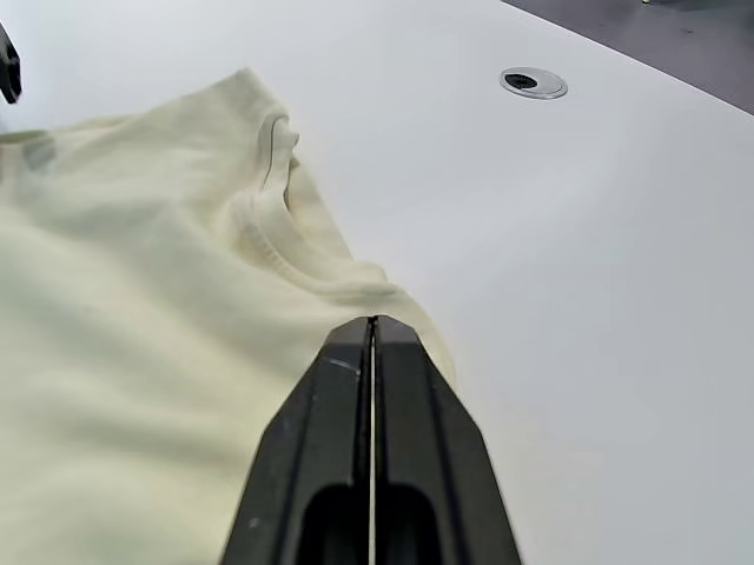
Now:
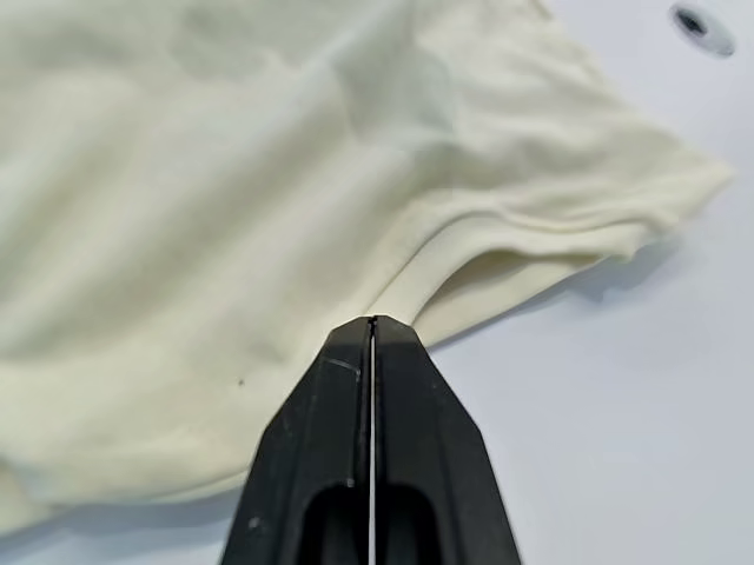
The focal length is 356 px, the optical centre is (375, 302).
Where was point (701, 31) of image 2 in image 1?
[530, 86]
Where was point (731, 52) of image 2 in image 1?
[563, 93]
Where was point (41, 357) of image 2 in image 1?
out of view
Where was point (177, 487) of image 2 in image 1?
out of view
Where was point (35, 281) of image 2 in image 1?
out of view
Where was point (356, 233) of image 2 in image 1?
[198, 356]
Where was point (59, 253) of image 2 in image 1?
out of view
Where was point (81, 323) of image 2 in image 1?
out of view
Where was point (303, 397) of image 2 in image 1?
on the gripper
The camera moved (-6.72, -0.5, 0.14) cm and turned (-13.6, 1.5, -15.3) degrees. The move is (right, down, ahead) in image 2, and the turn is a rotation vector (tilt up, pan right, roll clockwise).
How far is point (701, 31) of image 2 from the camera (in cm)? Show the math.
Match in image 1: (530, 86)
Lens distortion: too large to triangulate
Depth by eye ≈ 26.3 cm
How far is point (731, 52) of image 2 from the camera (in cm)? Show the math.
Match in image 1: (563, 93)
Lens distortion: too large to triangulate
Depth by eye ≈ 26.1 cm
